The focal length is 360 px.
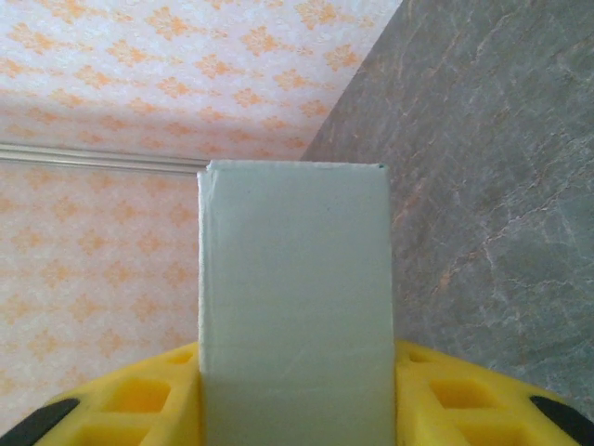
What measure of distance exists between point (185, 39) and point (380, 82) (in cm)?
27.8

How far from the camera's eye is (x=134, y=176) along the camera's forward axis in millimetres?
853

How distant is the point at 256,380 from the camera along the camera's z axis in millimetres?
75

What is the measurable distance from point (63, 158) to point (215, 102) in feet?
1.350

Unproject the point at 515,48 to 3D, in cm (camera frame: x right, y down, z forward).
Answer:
(16.5, -13.1, 27.5)

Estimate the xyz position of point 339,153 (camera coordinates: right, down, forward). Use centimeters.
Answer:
(6.7, -11.5, 63.2)

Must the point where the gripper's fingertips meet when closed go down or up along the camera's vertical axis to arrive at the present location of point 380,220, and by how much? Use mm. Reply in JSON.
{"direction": "up", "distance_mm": 35}

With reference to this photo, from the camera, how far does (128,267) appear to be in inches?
31.53

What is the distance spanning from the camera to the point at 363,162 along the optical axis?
53.6 centimetres

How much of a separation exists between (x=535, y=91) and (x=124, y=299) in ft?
2.639

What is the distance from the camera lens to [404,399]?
74mm

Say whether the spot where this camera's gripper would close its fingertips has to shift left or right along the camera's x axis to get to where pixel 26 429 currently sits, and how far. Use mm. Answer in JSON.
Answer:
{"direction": "left", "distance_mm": 43}

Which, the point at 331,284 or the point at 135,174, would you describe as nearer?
the point at 331,284

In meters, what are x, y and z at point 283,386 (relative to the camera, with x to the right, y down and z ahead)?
(-0.004, 0.035, 0.076)

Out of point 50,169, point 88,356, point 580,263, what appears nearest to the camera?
point 580,263

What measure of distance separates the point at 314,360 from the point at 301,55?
538 mm

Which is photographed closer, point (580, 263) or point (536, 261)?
point (580, 263)

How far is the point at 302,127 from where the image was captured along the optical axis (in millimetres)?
746

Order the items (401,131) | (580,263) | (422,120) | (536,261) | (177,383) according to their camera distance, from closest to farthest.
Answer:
(177,383)
(580,263)
(536,261)
(422,120)
(401,131)

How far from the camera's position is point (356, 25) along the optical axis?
1.587ft

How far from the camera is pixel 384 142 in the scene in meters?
0.473

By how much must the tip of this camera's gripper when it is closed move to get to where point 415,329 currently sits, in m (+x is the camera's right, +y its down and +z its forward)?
(0.122, 0.082, 0.293)

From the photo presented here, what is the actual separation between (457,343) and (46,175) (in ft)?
2.884

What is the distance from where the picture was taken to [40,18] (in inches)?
18.29

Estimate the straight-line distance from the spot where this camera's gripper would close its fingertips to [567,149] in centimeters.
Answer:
23.6

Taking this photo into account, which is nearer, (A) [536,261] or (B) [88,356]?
(A) [536,261]

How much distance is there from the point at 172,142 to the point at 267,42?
14.92 inches
